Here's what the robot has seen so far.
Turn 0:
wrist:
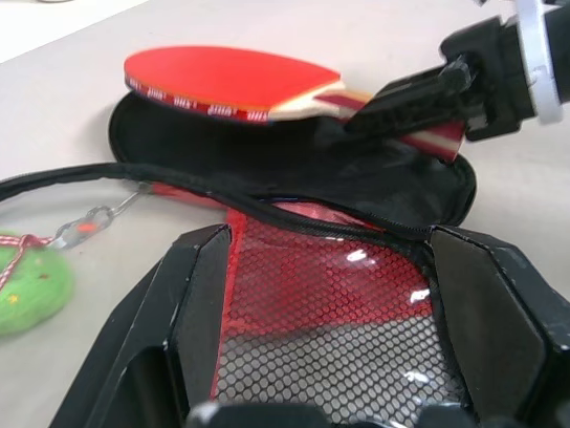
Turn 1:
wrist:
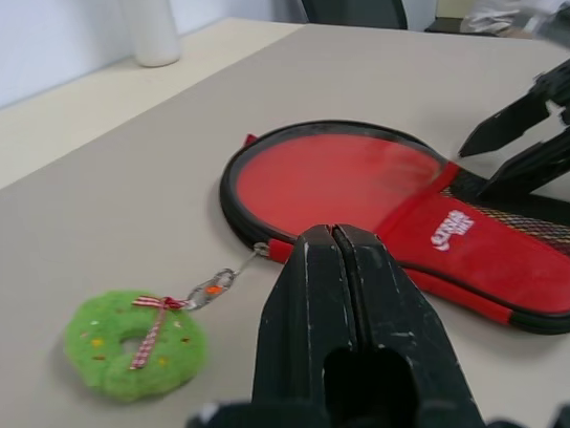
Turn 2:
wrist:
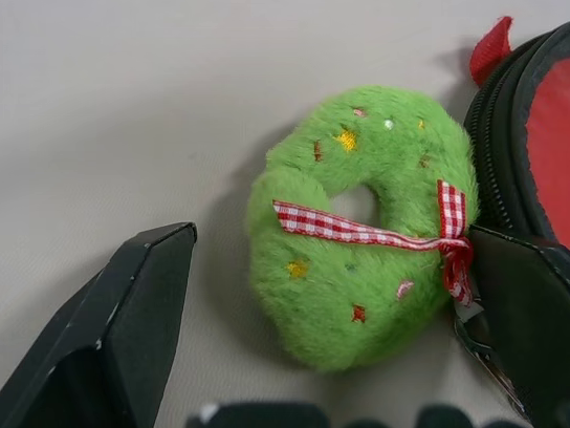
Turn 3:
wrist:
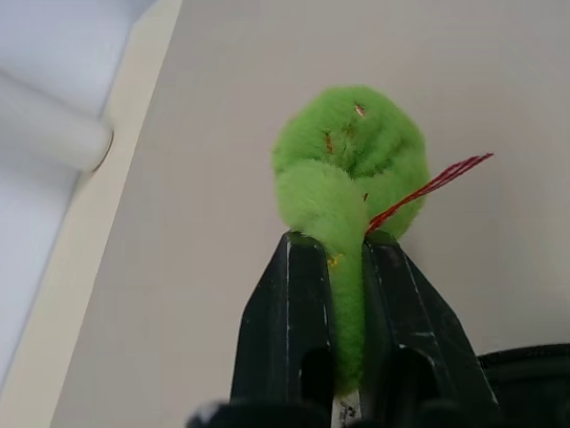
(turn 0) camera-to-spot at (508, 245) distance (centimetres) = 7.8
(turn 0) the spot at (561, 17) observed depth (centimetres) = 17.6
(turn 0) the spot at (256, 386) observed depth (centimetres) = 16.5
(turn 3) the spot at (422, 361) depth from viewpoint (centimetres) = 6.1
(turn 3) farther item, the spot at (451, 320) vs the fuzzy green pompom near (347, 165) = fuzzy green pompom near (347, 165)
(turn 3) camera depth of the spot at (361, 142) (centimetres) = 9.8
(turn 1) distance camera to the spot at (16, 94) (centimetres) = 57.7
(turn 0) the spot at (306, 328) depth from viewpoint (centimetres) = 18.4
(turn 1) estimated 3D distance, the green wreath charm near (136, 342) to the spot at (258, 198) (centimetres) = 13.4
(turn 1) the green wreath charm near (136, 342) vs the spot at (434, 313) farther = green wreath charm near (136, 342)
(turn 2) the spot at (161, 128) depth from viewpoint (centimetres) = 12.3
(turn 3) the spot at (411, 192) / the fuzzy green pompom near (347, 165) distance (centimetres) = 1.7
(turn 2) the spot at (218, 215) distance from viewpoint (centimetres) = 11.4
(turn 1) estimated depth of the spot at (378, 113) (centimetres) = 43.7
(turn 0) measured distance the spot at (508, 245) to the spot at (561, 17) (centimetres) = 15.7
